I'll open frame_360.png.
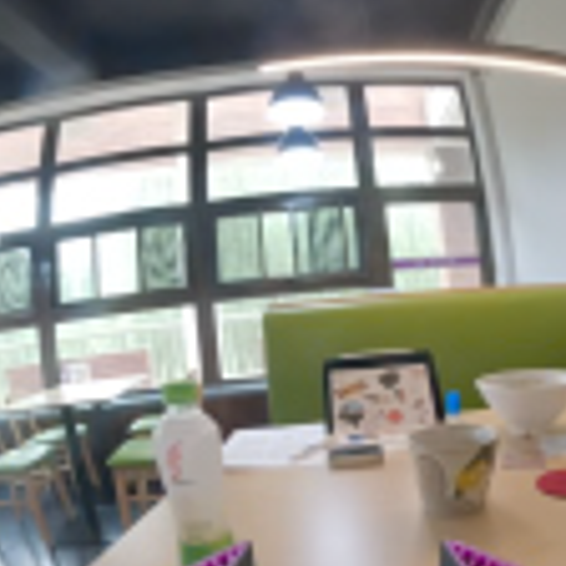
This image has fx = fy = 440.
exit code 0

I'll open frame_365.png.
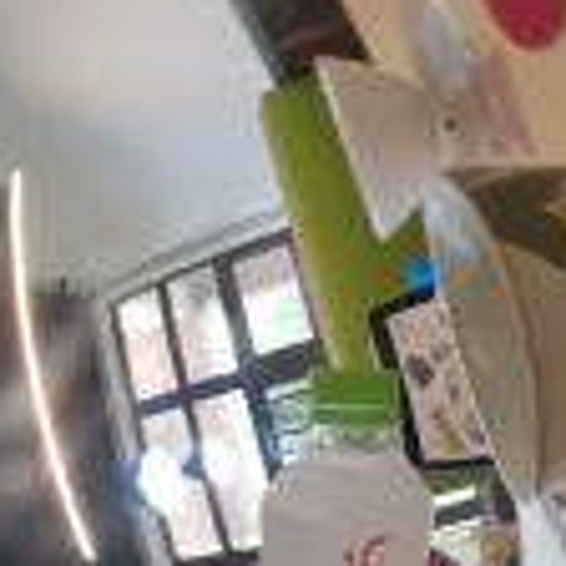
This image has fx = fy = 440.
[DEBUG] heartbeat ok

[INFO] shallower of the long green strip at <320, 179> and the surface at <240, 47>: The long green strip at <320, 179>
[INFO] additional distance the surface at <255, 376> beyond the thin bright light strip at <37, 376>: 210 centimetres
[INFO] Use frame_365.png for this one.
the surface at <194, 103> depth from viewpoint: 174 centimetres
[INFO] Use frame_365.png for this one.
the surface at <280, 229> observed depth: 334 centimetres
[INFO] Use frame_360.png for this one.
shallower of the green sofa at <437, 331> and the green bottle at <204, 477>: The green bottle
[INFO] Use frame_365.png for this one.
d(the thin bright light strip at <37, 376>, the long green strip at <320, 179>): 97 centimetres
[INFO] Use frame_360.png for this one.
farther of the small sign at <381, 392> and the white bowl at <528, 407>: The small sign
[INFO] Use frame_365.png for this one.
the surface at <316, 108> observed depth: 129 centimetres
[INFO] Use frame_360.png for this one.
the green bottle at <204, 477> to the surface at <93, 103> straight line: 382 centimetres
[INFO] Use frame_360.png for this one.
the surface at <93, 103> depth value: 332 centimetres
